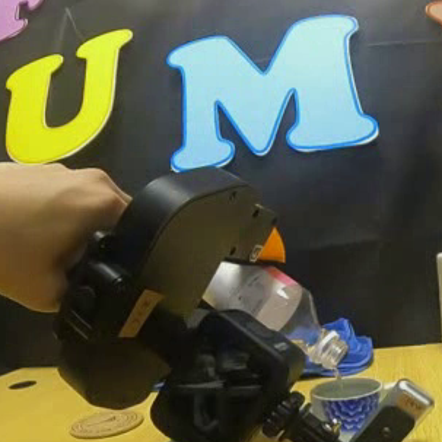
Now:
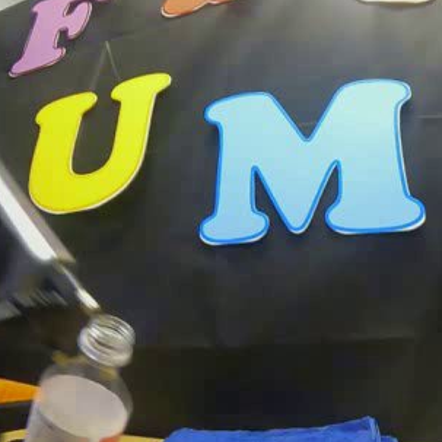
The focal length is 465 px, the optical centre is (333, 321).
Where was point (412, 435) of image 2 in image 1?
[385, 334]
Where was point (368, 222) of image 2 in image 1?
[326, 139]
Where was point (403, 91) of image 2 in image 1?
[351, 23]
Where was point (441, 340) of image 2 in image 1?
[403, 242]
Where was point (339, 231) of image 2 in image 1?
[299, 149]
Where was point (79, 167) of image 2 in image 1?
[52, 121]
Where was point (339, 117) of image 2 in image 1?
[292, 51]
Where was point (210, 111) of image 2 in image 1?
[172, 57]
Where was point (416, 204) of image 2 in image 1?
[369, 121]
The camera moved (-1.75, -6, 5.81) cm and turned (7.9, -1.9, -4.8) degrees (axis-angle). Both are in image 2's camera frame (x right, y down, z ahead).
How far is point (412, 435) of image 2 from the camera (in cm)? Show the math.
In image 1: (385, 334)
Lens distortion: too large to triangulate
Estimated depth: about 68.7 cm
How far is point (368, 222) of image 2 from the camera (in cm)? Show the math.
In image 1: (326, 139)
Lens distortion: too large to triangulate
Estimated depth: about 67.8 cm
